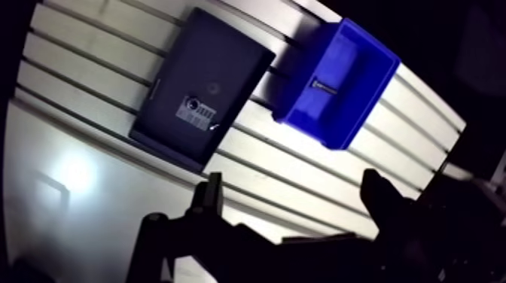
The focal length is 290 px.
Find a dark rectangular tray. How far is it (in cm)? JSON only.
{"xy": [217, 59], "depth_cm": 39.2}
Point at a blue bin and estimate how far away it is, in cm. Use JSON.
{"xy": [371, 101], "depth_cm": 36.1}
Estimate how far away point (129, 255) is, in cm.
52.4
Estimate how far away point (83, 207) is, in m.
0.472
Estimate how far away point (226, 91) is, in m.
0.410
